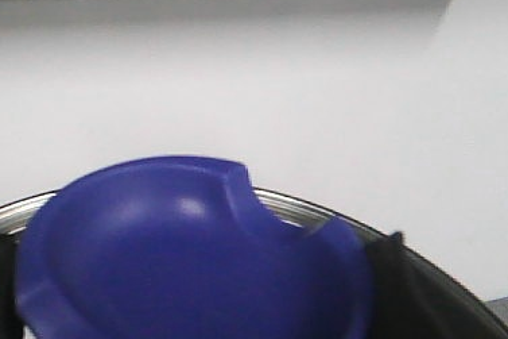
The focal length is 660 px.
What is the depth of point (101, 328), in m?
0.103
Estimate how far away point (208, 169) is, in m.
0.134
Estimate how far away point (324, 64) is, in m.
0.444
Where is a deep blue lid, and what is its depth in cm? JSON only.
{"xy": [186, 305], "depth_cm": 11.3}
